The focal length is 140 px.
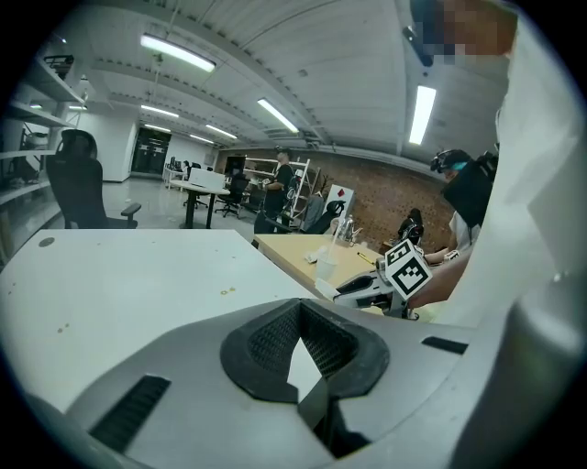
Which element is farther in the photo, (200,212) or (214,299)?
(200,212)

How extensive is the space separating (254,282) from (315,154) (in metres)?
4.356

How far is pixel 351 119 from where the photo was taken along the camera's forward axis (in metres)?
2.313

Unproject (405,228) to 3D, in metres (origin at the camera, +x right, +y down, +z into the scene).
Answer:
(1.839, -0.068, 1.999)

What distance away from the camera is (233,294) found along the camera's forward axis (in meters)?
0.272

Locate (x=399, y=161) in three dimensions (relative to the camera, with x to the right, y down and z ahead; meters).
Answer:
(2.372, -1.649, 2.583)

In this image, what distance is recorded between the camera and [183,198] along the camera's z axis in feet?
11.314

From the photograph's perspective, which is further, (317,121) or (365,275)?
(317,121)

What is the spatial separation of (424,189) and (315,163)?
2.944 metres

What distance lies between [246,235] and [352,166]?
3152mm

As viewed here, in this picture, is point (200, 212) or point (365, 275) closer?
point (365, 275)

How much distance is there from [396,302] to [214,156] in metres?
6.696

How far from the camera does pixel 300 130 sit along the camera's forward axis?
3.317m

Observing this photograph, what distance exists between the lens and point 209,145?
4.573 m

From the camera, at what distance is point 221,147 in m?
4.688

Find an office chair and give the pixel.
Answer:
(79, 178)

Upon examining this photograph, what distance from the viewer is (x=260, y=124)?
3.526m

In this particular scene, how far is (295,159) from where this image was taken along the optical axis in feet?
13.622
